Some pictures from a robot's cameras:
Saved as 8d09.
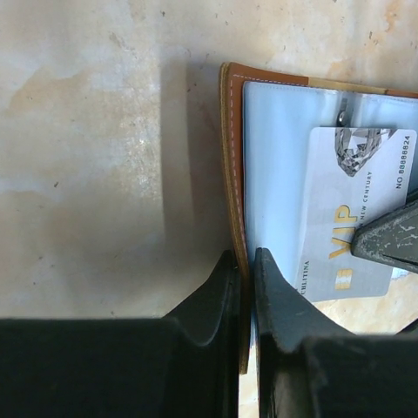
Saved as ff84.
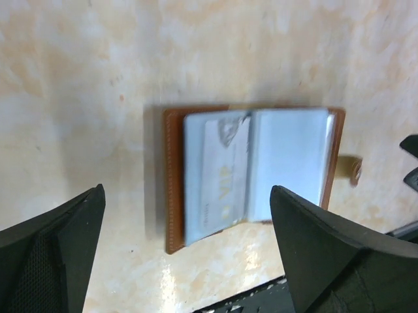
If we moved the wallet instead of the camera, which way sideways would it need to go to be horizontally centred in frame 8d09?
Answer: Left.
